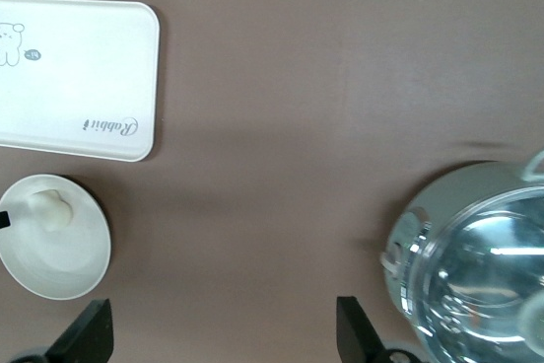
The lateral shift required before the jaws line up with the pot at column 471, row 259 is 0.279 m right.
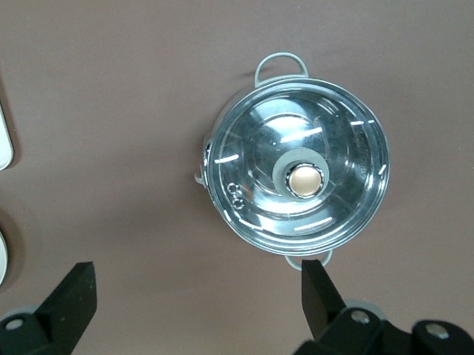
The lateral shift required before the jaws line up with the pot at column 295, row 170 is 0.099 m right.
